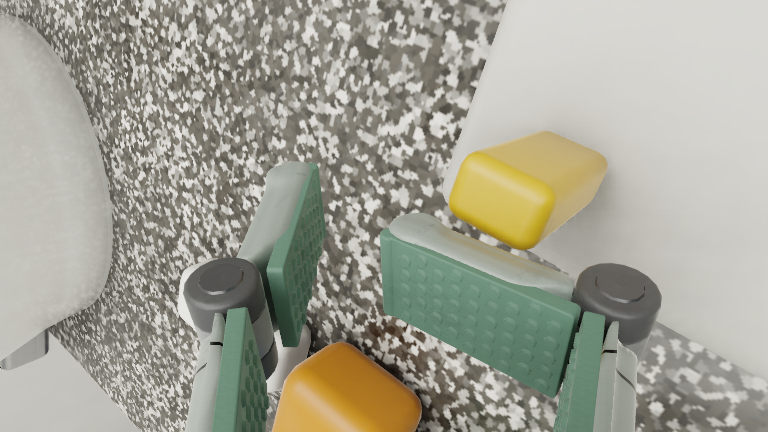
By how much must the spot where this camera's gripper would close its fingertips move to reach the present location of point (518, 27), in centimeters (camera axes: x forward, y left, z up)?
(0.7, -3.4, 5.5)

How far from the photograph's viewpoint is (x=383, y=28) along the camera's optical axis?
254 millimetres

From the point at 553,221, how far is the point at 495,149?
0.78 inches

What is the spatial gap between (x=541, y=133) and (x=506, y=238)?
4.4 centimetres

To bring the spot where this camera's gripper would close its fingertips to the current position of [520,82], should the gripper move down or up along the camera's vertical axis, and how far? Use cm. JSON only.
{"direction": "up", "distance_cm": 4.0}

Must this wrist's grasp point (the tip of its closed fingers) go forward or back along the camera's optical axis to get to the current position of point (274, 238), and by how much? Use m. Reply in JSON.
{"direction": "back", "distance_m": 0.022}

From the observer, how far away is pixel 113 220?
45.3cm

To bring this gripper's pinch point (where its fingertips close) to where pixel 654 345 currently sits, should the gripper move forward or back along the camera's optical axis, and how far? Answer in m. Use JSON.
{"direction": "forward", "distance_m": 0.080}

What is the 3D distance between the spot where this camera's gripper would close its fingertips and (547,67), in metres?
0.060

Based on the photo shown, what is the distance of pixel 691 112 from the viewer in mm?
125

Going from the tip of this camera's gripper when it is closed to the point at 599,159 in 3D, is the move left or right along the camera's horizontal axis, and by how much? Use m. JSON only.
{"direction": "right", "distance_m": 0.053}

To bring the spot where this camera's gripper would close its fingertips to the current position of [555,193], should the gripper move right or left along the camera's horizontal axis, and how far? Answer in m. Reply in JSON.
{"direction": "right", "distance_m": 0.032}

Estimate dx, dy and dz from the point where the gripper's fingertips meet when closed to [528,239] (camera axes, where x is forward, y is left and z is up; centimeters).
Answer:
(-2.9, -2.7, -0.2)

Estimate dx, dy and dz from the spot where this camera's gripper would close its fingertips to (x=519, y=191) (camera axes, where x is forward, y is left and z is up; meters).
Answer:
(-0.031, -0.025, 0.008)

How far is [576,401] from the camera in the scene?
0.079 meters

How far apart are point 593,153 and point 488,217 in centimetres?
4.4

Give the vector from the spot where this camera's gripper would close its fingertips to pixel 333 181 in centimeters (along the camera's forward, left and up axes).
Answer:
(16.0, 3.1, 2.3)

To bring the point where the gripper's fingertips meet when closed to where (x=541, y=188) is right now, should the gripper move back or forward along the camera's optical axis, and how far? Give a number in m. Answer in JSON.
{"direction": "back", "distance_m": 0.033}

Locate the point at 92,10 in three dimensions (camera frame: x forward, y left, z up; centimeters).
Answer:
(39.5, 21.9, 15.4)

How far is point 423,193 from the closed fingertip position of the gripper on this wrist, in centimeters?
12.9
